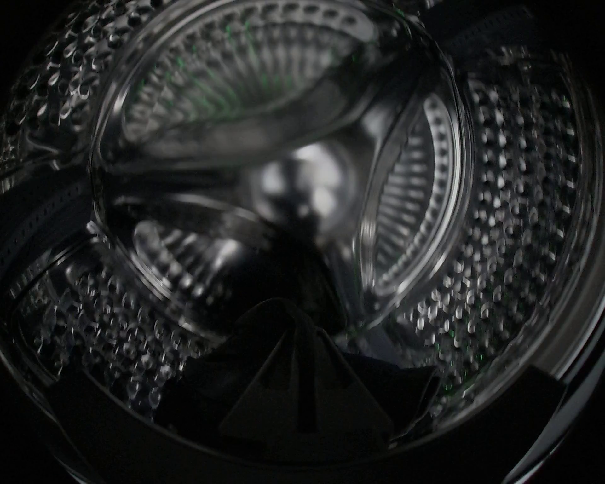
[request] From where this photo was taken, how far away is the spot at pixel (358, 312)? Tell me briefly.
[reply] 22.8 centimetres, roughly.
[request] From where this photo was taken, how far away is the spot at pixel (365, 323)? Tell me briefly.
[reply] 23.5 centimetres, roughly.
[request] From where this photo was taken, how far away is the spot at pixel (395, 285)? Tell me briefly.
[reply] 23.6 centimetres, roughly.
